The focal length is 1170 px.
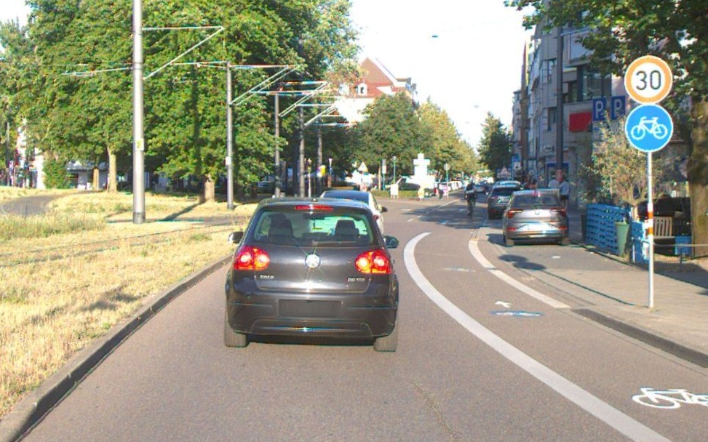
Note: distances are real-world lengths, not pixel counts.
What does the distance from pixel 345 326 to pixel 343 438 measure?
10.3ft

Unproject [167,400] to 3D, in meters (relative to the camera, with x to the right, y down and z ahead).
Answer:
(-1.39, 1.28, 8.75)

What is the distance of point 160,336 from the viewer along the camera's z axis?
12.5m

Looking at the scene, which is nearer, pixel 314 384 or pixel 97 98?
pixel 314 384

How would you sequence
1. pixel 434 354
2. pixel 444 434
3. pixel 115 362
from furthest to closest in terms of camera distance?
pixel 434 354 → pixel 115 362 → pixel 444 434

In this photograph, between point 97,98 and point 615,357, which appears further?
point 97,98

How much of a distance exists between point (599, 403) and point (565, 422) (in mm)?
884

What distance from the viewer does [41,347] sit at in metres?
10.2

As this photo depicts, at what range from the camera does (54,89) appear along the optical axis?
7096 cm

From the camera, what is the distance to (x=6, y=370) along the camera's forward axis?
8860mm

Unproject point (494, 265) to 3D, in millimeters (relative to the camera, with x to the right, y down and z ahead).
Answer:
(3092, 930, 26039)

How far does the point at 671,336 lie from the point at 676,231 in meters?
14.5

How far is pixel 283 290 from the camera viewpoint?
10.7 meters

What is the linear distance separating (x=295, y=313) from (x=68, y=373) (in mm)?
2460

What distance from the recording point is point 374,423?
323 inches

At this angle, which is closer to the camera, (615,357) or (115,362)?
(115,362)

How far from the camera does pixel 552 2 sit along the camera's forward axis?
95.9 ft

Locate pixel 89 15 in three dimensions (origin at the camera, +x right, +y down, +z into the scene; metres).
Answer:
(-14.57, -10.76, 63.90)

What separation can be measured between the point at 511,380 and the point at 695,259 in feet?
51.7

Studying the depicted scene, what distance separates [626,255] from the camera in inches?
1014

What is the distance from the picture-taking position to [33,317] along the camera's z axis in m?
12.3

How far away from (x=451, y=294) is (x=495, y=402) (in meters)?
9.56

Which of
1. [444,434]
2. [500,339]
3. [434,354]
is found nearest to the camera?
[444,434]
